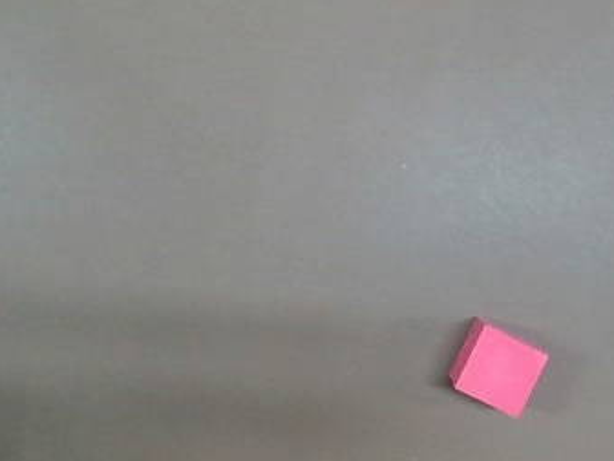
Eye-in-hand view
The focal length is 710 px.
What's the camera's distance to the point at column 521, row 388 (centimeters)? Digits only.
56

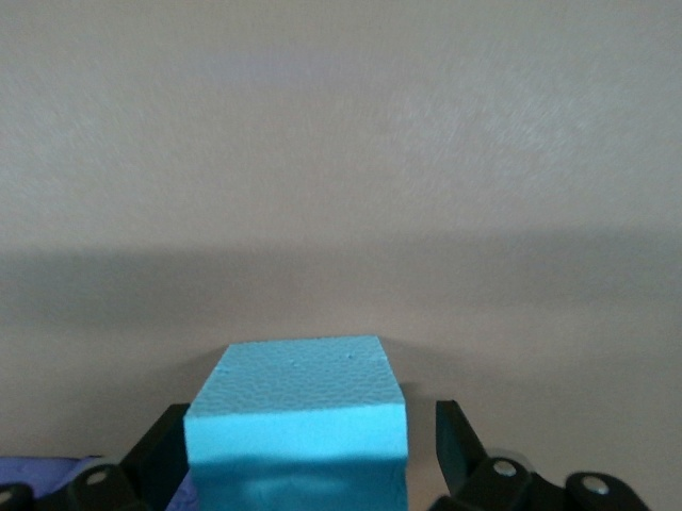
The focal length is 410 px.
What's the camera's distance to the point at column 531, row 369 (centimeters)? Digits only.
17

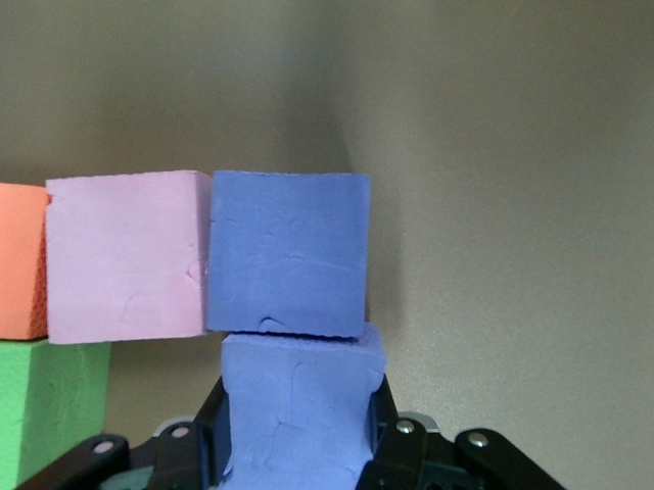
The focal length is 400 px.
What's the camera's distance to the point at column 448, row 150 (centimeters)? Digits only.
20

